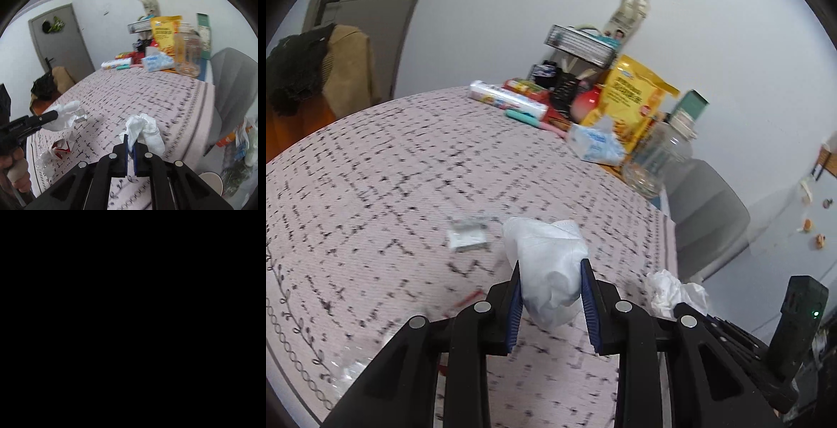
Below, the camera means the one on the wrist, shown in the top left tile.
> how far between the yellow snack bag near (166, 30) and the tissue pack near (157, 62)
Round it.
25 cm
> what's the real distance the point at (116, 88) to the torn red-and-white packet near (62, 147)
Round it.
28 cm
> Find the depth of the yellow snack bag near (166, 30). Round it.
39 cm
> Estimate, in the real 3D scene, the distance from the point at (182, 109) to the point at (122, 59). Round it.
46 cm
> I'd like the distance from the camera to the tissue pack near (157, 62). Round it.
39 cm
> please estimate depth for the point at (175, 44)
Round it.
29 cm
